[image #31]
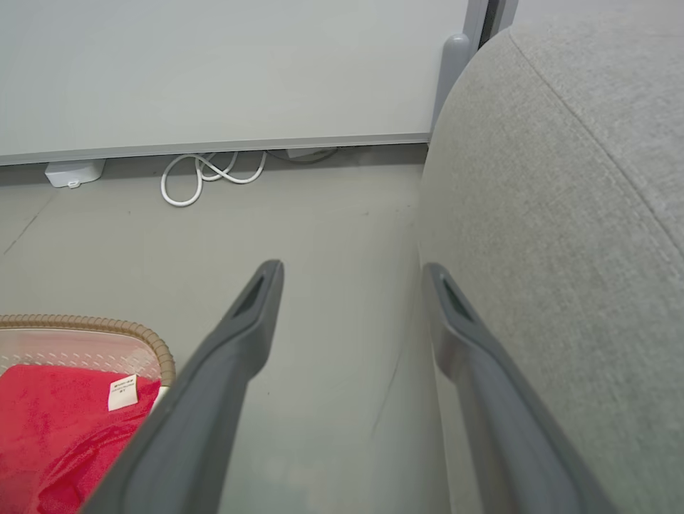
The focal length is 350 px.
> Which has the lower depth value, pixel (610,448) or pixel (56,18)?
Pixel (610,448)
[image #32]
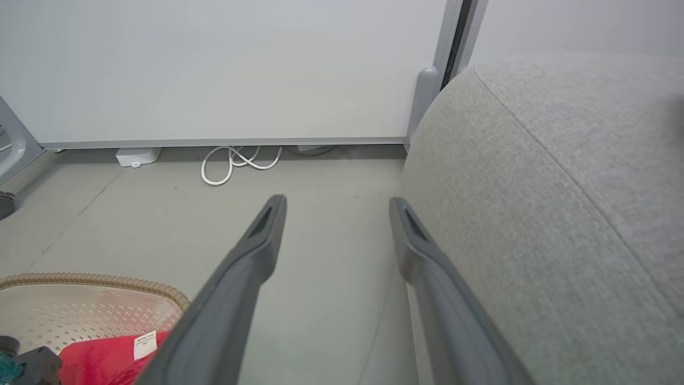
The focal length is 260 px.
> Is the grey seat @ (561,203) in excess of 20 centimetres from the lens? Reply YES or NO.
NO
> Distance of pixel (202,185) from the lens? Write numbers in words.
Sixty-two centimetres
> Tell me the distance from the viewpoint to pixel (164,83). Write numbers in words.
Fifty-three centimetres
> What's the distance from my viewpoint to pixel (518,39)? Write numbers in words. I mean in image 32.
Forty-nine centimetres
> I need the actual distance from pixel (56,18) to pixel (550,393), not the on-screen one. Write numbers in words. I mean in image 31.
Seventy centimetres
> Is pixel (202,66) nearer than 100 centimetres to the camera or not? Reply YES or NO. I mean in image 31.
YES
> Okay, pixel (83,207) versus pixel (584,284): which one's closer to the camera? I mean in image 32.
Pixel (584,284)
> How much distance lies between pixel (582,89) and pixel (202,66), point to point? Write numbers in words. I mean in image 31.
Fifty-three centimetres
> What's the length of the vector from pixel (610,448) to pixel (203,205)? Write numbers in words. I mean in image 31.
Sixty-five centimetres
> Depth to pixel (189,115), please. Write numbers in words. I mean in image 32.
Fifty-eight centimetres
